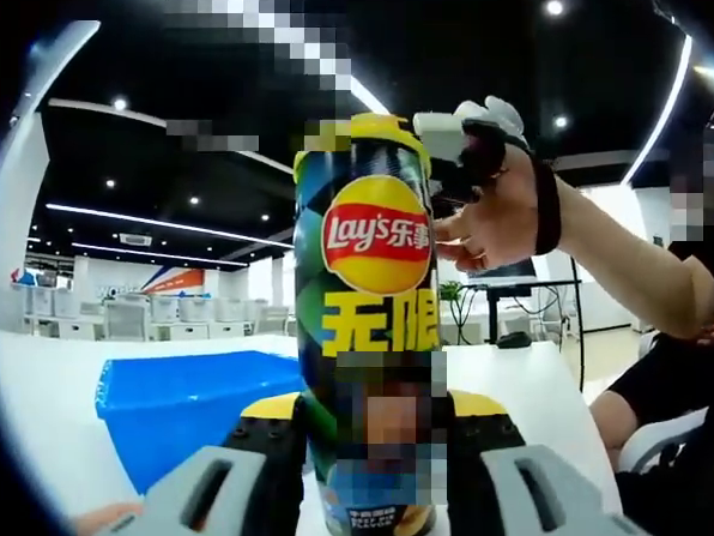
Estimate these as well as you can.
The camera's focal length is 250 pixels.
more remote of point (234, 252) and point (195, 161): Point (234, 252)
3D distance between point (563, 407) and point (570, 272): 4.41 meters
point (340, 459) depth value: 0.07 meters
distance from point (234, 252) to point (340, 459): 6.60 meters
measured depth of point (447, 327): 2.08 meters
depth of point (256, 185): 3.70 meters
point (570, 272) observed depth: 3.09 meters
